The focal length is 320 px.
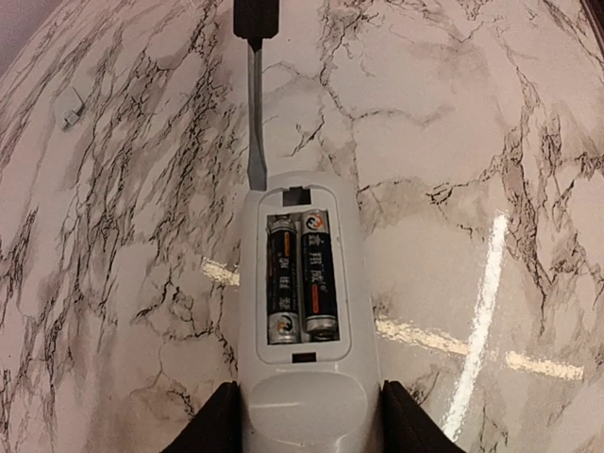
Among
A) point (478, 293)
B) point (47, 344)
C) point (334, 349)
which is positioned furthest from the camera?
point (47, 344)

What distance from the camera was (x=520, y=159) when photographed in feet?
0.45

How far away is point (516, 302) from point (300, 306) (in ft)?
0.32

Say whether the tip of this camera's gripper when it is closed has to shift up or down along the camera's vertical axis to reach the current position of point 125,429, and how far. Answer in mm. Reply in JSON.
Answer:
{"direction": "down", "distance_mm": 48}

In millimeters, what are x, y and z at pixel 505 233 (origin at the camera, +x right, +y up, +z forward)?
(91, 0, 127)

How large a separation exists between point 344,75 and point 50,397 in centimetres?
26.4

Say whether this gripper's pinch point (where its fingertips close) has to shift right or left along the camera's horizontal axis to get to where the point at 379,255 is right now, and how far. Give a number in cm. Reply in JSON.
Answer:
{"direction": "right", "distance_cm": 3.0}

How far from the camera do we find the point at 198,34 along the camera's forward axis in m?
0.20

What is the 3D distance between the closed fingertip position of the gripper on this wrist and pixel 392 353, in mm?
43

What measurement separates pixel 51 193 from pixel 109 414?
156 mm

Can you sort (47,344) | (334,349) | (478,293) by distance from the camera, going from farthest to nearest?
(47,344), (478,293), (334,349)

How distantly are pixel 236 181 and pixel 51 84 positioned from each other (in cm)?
26.8

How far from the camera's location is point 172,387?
5.05 inches

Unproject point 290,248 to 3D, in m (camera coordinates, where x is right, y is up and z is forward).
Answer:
(-0.006, -0.005, 0.105)

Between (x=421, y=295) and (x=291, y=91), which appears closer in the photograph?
(x=421, y=295)

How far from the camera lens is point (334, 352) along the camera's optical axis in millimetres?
87

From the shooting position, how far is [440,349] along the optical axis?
11.8 cm

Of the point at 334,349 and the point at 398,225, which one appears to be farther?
the point at 398,225

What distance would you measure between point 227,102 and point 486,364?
18.9 cm

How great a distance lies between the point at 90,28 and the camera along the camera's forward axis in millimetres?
249

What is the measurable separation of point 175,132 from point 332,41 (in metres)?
0.11

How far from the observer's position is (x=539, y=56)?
0.15 metres

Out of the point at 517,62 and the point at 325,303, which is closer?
the point at 325,303

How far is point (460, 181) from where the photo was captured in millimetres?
138

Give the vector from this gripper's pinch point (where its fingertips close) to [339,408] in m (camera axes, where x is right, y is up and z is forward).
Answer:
(0.007, 0.005, -0.015)

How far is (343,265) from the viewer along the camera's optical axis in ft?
0.33

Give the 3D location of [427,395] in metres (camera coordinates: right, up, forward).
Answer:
(0.049, -0.067, 0.113)
